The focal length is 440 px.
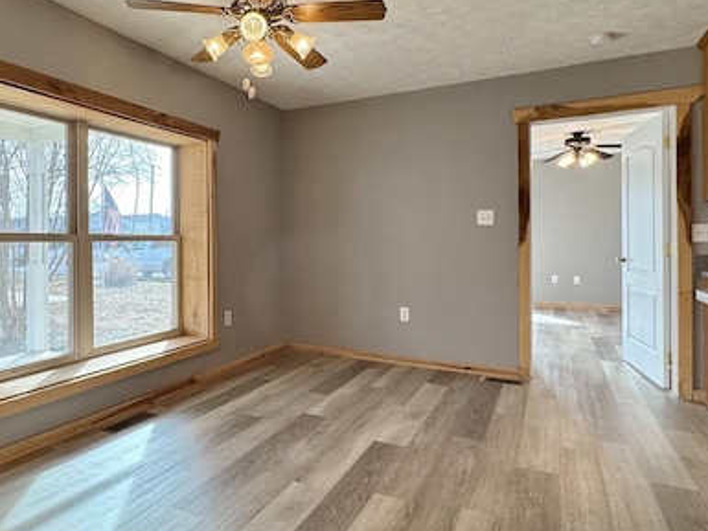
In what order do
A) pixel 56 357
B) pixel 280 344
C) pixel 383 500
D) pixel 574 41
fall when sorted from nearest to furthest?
pixel 383 500 < pixel 56 357 < pixel 574 41 < pixel 280 344

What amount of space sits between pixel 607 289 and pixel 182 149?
6600mm

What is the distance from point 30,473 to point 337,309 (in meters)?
2.80

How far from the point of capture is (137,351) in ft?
9.85

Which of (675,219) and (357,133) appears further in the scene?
(357,133)

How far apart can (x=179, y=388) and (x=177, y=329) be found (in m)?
0.53

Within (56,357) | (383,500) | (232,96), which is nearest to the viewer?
(383,500)

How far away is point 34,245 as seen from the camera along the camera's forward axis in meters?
2.36

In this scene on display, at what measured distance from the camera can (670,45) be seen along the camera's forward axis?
3.25 metres

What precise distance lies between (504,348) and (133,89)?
11.1 ft

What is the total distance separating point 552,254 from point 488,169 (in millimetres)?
4326

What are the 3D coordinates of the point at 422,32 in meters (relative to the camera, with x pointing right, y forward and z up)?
(0.40, 2.81, 1.48)

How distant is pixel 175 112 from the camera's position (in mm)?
3032

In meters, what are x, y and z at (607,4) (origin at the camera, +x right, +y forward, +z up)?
(1.37, 2.61, 1.46)

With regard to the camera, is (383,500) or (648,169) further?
(648,169)

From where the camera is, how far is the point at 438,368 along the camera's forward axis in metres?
4.01

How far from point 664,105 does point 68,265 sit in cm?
416

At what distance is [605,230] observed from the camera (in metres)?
7.37

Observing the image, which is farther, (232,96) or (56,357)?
(232,96)

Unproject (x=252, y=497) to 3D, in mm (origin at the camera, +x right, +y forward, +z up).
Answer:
(-460, 1926, -996)

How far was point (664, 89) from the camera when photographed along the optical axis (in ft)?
11.0

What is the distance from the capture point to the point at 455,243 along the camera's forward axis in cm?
395

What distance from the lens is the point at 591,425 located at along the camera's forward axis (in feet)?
9.55
